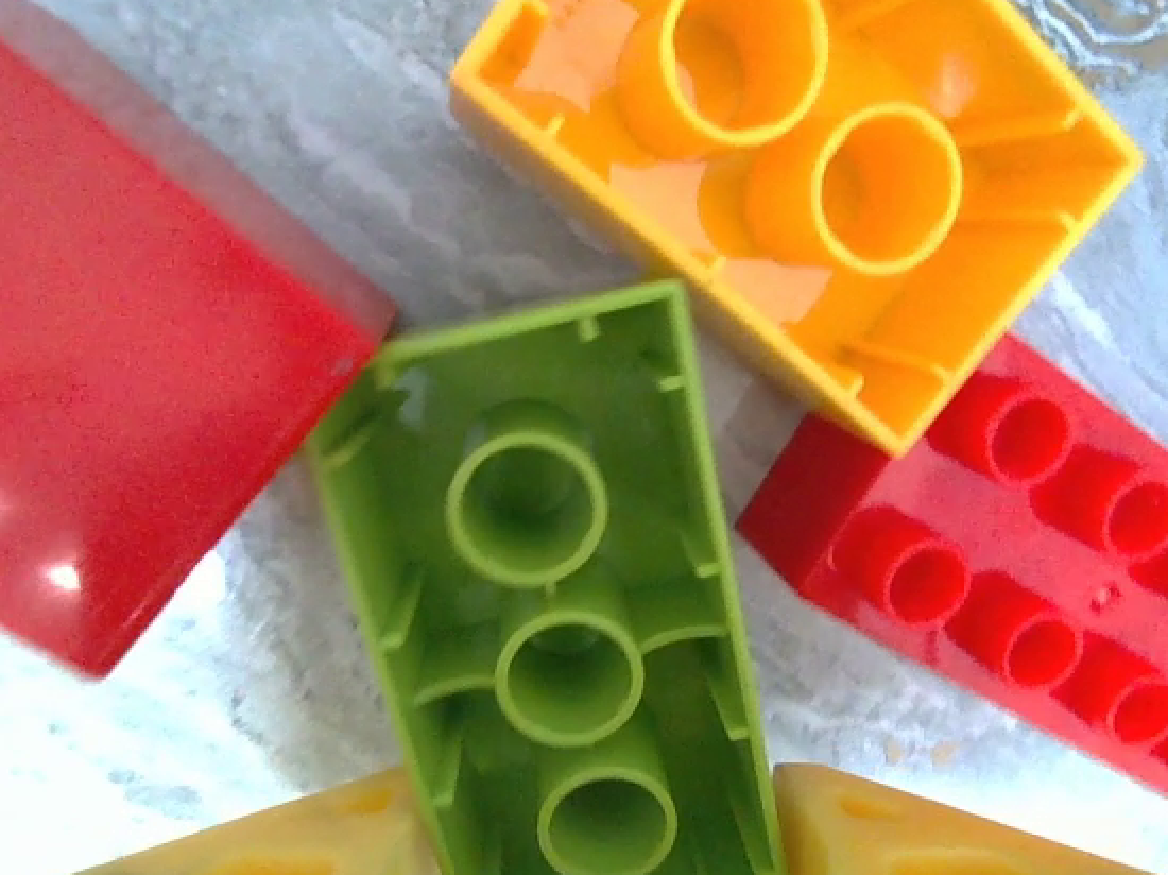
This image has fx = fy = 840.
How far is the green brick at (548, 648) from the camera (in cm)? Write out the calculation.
Real span ≈ 3.1 cm
Edges: (386, 685), (738, 605)
Apparent span = √((738 − 386)² + (685 − 605)²) = 361 px
Distance = focal length × real span / apparent span = 840 × 3.1 / 361 = 7.2 cm
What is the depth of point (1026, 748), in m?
0.12
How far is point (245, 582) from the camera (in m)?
0.09
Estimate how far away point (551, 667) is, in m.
0.09
